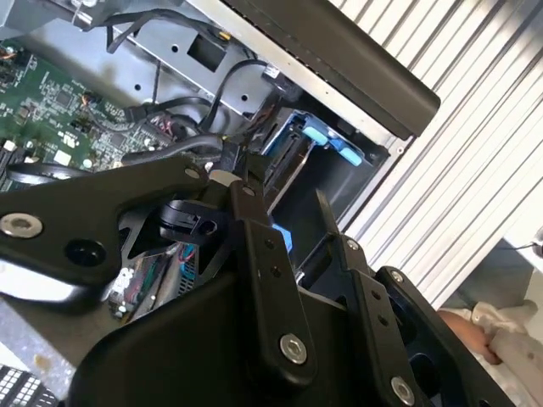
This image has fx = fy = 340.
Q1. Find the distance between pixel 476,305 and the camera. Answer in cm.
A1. It's 79.0 centimeters away.

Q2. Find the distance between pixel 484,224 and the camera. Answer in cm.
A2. It's 44.1 centimeters away.

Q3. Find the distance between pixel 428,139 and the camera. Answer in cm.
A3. It's 39.3 centimeters away.

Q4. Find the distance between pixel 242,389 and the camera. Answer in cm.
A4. It's 6.0 centimeters away.

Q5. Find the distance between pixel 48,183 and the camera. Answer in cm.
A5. It's 7.4 centimeters away.

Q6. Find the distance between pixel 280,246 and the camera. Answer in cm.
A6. It's 9.2 centimeters away.

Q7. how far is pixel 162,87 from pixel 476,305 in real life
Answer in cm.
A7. Around 83.3 centimeters.

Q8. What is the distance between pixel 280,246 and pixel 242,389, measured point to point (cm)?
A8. I get 3.9 centimeters.

